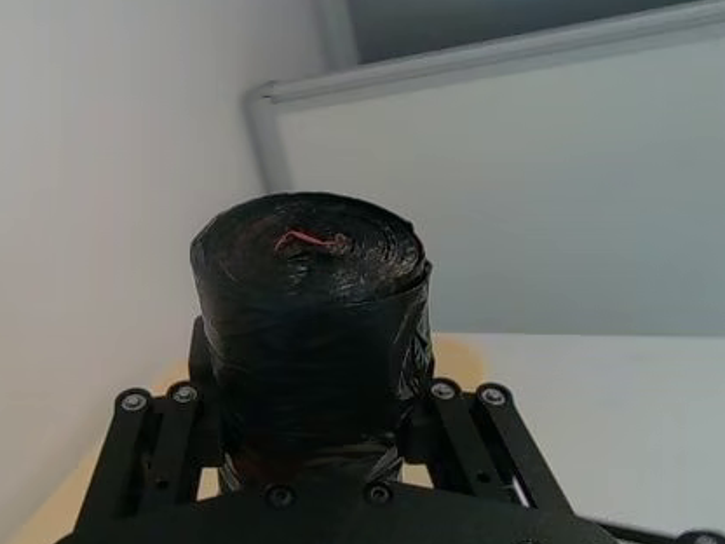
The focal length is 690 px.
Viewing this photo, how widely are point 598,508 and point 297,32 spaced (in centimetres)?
65.9

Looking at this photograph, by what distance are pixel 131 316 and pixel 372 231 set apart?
1.519ft

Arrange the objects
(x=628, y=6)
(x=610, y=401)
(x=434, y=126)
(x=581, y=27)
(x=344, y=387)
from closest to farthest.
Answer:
(x=344, y=387)
(x=610, y=401)
(x=581, y=27)
(x=434, y=126)
(x=628, y=6)

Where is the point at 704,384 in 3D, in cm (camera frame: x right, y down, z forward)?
(24.7, 8.2, 51.8)

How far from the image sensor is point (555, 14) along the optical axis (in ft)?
2.75

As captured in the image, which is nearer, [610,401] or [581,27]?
[610,401]

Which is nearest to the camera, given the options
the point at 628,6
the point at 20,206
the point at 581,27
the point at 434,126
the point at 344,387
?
the point at 344,387

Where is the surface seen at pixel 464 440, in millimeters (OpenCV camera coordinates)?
(21, 35, 145)

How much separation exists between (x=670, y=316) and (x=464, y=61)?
336mm

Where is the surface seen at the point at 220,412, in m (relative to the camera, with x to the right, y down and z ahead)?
(-0.031, 0.031, 0.149)

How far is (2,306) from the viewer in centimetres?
44.5

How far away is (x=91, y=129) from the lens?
1.728ft

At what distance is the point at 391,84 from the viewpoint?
69.2 cm

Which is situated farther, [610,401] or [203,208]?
[203,208]

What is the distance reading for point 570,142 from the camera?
0.67 meters

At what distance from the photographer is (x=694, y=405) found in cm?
50.1

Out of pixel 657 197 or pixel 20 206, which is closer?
pixel 20 206

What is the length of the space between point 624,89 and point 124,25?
44.5 cm

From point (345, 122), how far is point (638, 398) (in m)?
0.39

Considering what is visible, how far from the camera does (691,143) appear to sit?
650 mm

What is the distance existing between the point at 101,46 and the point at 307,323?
0.49 metres

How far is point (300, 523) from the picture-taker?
0.351 ft

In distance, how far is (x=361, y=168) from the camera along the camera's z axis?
739 mm
